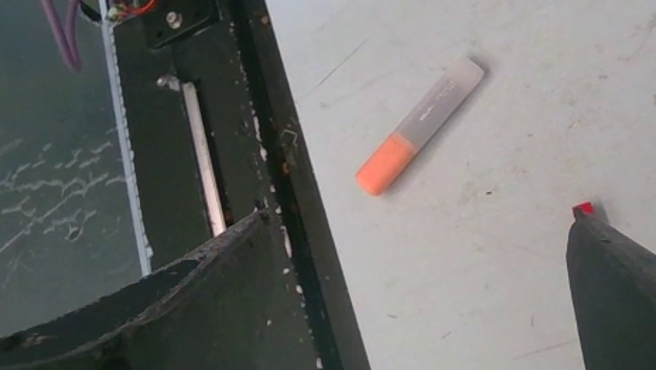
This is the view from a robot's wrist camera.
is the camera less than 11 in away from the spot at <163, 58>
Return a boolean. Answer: false
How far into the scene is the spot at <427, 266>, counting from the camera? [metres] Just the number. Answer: 0.415
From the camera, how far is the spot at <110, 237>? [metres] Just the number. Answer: 0.537
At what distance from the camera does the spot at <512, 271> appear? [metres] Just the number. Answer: 0.387
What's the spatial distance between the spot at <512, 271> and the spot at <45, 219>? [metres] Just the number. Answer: 0.407
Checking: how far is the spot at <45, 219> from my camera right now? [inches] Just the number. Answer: 22.6
